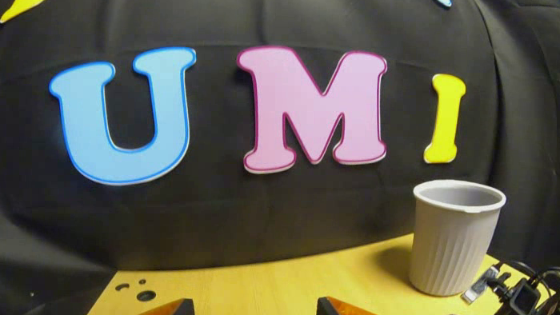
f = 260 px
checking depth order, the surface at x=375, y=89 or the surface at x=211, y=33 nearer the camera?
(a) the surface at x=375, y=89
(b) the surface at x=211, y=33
(b) the surface at x=211, y=33
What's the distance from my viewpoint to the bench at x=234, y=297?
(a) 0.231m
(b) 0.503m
(b) 0.503m
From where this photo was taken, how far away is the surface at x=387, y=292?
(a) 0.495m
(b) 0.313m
(a) 0.495m
